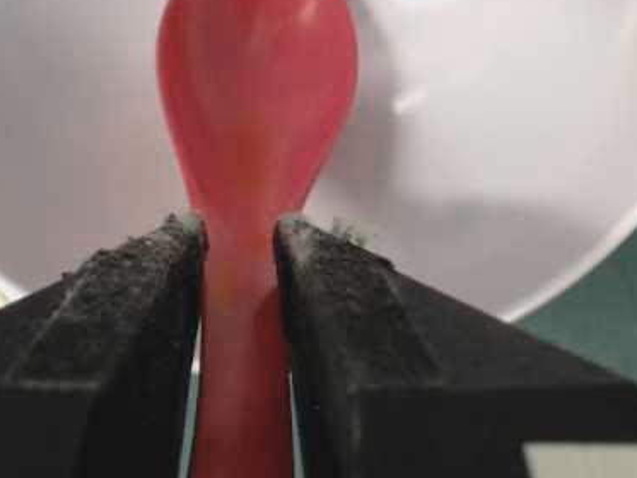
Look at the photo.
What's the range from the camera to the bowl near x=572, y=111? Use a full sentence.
The camera sees the bowl near x=572, y=111 at a depth of 195 millimetres.

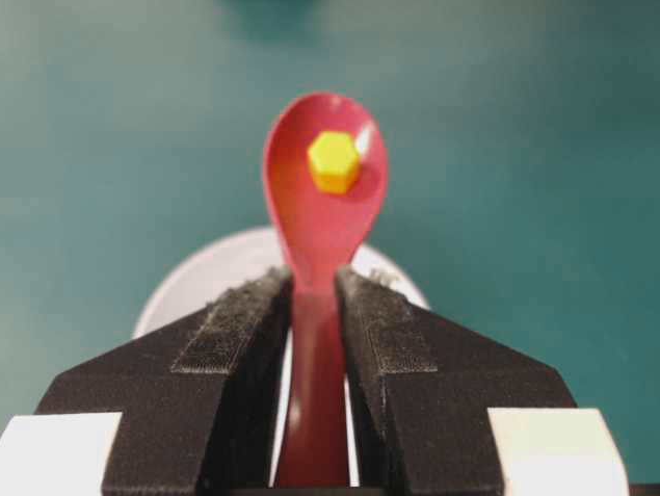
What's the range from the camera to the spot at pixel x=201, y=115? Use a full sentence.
The camera sees the spot at pixel x=201, y=115 at a depth of 494 millimetres.

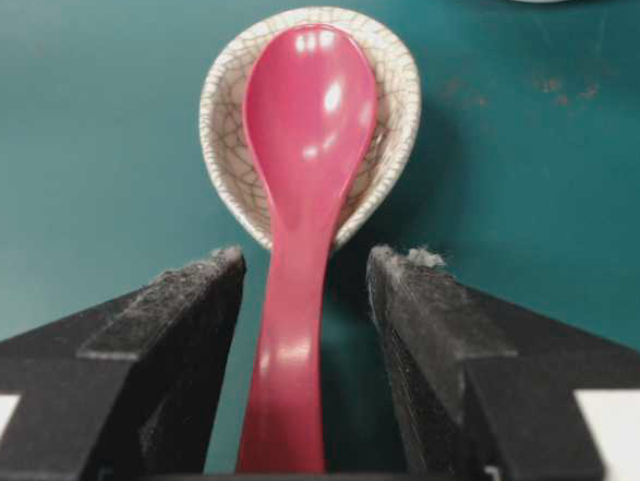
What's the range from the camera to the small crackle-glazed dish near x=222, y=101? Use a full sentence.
The camera sees the small crackle-glazed dish near x=222, y=101 at a depth of 205 millimetres.

